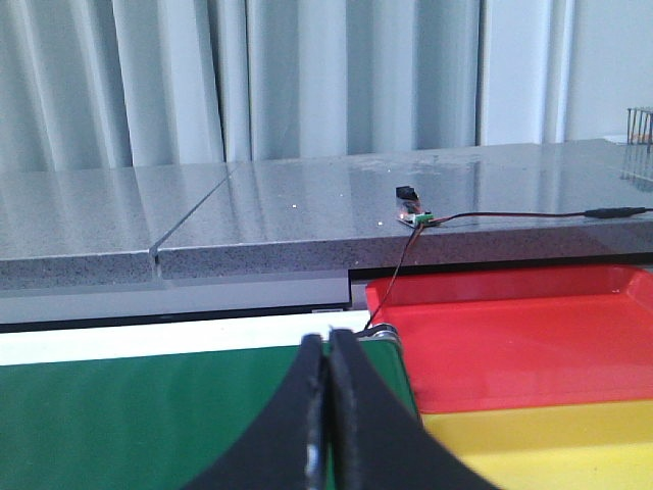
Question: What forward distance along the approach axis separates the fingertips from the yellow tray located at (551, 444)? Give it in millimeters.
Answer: 197 mm

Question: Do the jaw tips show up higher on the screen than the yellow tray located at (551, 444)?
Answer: yes

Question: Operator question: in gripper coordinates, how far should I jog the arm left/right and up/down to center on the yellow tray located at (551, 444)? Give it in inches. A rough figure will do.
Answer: right by 6 in, down by 8 in

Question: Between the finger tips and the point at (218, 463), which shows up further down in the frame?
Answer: the point at (218, 463)

